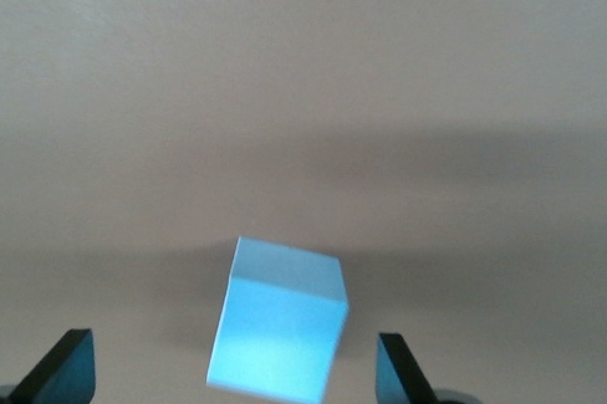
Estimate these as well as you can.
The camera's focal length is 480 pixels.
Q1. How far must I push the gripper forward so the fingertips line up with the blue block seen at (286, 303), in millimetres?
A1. 68 millimetres.

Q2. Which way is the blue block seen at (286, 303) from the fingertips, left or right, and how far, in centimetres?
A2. 1.9 centimetres right.

